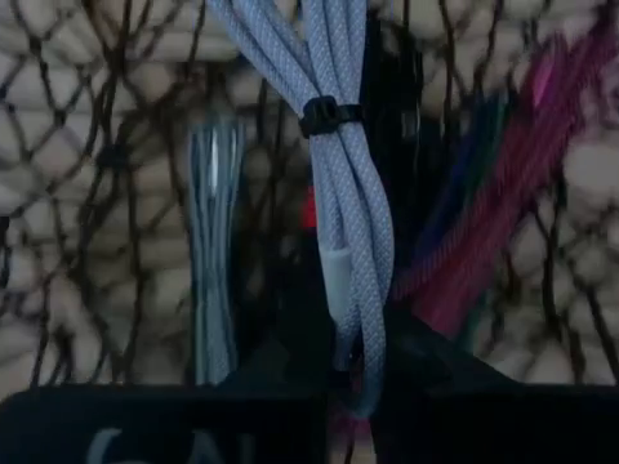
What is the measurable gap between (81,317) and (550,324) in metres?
0.242

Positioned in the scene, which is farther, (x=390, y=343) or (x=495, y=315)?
(x=495, y=315)

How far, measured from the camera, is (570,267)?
220 mm

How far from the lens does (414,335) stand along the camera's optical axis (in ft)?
0.247

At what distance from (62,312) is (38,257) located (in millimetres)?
33

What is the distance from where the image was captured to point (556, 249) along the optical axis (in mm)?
222

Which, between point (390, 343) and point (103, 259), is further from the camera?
point (103, 259)

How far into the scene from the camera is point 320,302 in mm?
93

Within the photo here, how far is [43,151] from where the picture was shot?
0.229 metres

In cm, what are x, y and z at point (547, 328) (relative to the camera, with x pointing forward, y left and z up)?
(21.5, -12.4, -5.0)

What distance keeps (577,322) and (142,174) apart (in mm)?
243

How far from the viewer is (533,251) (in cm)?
22.1

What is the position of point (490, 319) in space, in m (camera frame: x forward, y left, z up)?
(0.215, -0.094, -0.045)

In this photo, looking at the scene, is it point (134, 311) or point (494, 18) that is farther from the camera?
point (494, 18)

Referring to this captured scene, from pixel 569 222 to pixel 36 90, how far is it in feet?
1.000

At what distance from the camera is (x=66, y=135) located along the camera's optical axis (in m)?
0.231

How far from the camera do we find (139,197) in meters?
0.223

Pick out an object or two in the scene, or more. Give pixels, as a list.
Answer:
- grey cable (339, 193)
